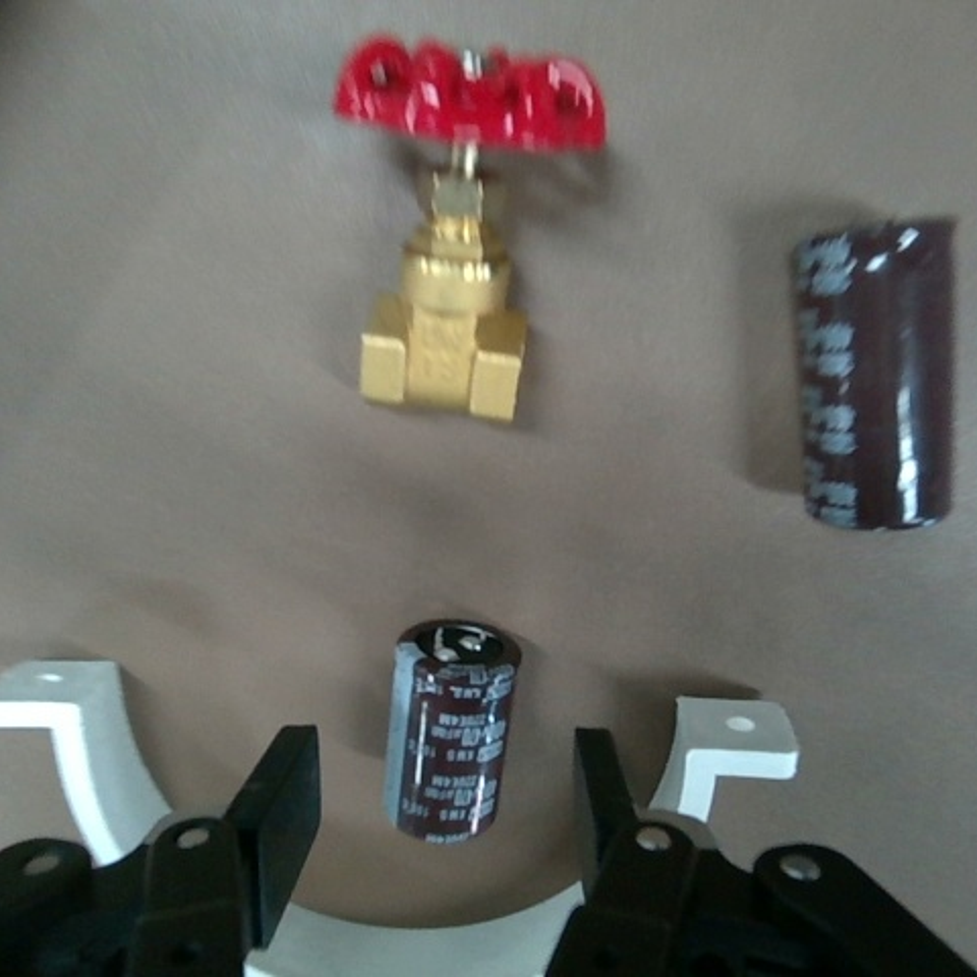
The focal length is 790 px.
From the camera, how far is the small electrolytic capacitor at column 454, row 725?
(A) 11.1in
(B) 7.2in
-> (B)
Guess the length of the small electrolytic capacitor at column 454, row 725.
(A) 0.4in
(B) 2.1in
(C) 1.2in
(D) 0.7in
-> (B)
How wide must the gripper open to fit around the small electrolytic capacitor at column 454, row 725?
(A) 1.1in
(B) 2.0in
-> (A)
